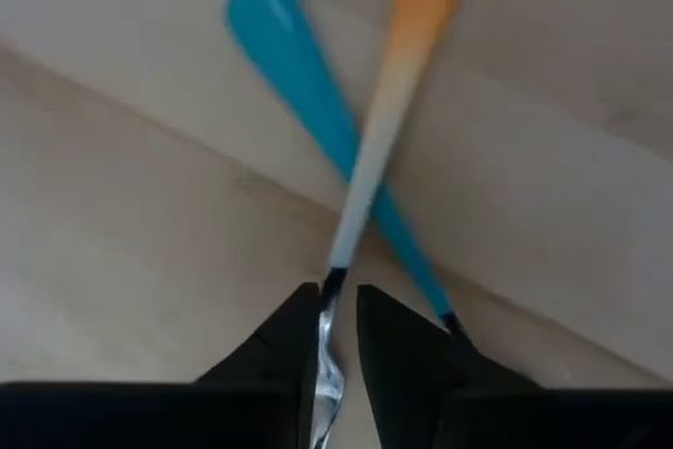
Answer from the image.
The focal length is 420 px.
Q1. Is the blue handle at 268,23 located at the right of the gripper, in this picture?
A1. No.

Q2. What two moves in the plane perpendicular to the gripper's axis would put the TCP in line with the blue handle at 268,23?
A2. Left by 2.0 centimetres / up by 7.0 centimetres.

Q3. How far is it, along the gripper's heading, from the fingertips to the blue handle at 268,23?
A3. 2.1 centimetres.

